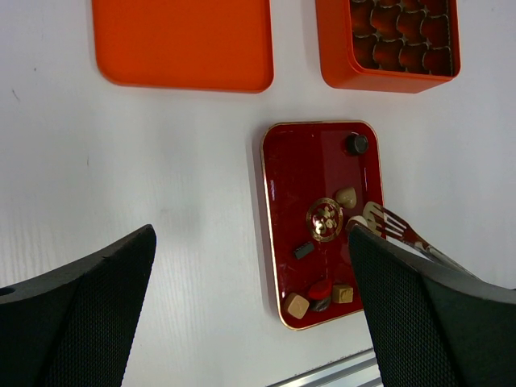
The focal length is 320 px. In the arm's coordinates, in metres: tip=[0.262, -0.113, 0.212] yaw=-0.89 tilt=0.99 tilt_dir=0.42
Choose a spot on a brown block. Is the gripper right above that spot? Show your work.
Brown block: at (341, 292)
Spot straight below the gripper: (182, 223)
Error right in the image ≈ 0.193 m
Error up in the image ≈ -0.086 m
Image right, in the arm's axes = (cos(yaw), sin(yaw)) = (cos(-0.89), sin(-0.89)) = (0.629, -0.777)
Image up, in the arm's axes = (-sin(yaw), cos(yaw)) = (0.777, 0.629)
Move = error right * image right + error up * image up = 0.193 * (0.629, -0.777) + (-0.086) * (0.777, 0.629) = (0.055, -0.204) m
Goal = tip + move = (0.262, -0.113) + (0.055, -0.204) = (0.317, -0.317) m
Distance to move = sqrt(0.055^2 + (-0.204)^2) = 0.211 m
Lined up (within 0.02 m)? 0.211 >= 0.02, so no
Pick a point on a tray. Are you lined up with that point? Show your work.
Tray: at (205, 44)
Spot straight below the gripper: (182, 223)
Error right in the image ≈ 0.019 m
Error up in the image ≈ 0.193 m
Image right, in the arm's axes = (cos(yaw), sin(yaw)) = (cos(-0.89), sin(-0.89)) = (0.629, -0.777)
Image up, in the arm's axes = (-sin(yaw), cos(yaw)) = (0.777, 0.629)
Move = error right * image right + error up * image up = 0.019 * (0.629, -0.777) + 0.193 * (0.777, 0.629) = (0.162, 0.107) m
Goal = tip + move = (0.262, -0.113) + (0.162, 0.107) = (0.424, -0.006) m
Distance to move = sqrt(0.162^2 + 0.107^2) = 0.194 m
Lined up (within 0.02 m)? 0.194 >= 0.02, so no
